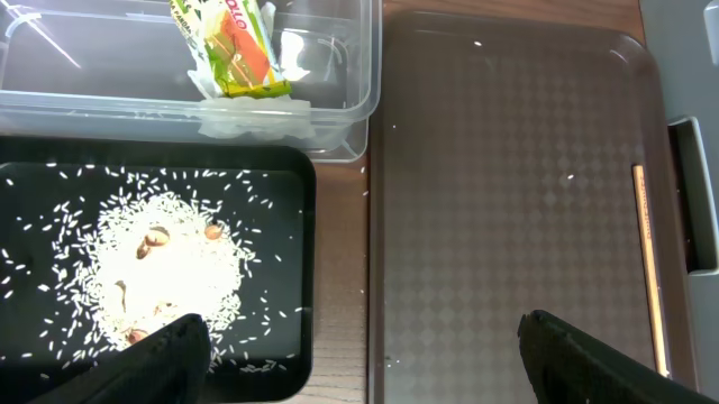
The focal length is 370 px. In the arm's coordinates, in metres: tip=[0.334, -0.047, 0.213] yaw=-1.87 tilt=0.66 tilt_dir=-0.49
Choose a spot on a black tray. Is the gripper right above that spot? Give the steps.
Black tray: pixel (38, 190)
Going straight down, the gripper lands at: (322, 290)
Error right in the picture ~ -0.231 m
Error up in the picture ~ 0.077 m
Picture right, in the arm's axes = (cos(yaw), sin(yaw)) = (cos(-1.87), sin(-1.87)) = (-0.295, -0.956)
Picture up, in the arm's axes = (-sin(yaw), cos(yaw)) = (0.956, -0.295)
Move = error right * picture right + error up * picture up = -0.231 * (-0.295, -0.956) + 0.077 * (0.956, -0.295) = (0.142, 0.198) m
New position = tip + move = (0.334, -0.047) + (0.142, 0.198) = (0.476, 0.151) m
Length of the move = sqrt(0.142**2 + 0.198**2) = 0.244 m
Lined up (within 0.02 m)? 0.244 >= 0.02, so no
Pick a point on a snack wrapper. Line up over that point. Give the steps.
Snack wrapper: pixel (220, 24)
Going straight down, the gripper lands at: (322, 290)
Error right in the picture ~ -0.080 m
Error up in the picture ~ 0.184 m
Picture right, in the arm's axes = (cos(yaw), sin(yaw)) = (cos(-1.87), sin(-1.87)) = (-0.295, -0.956)
Picture up, in the arm's axes = (-sin(yaw), cos(yaw)) = (0.956, -0.295)
Move = error right * picture right + error up * picture up = -0.080 * (-0.295, -0.956) + 0.184 * (0.956, -0.295) = (0.200, 0.022) m
New position = tip + move = (0.334, -0.047) + (0.200, 0.022) = (0.534, -0.025) m
Length of the move = sqrt(0.200**2 + 0.022**2) = 0.201 m
Lined up already (within 0.02 m)? 0.201 >= 0.02, so no
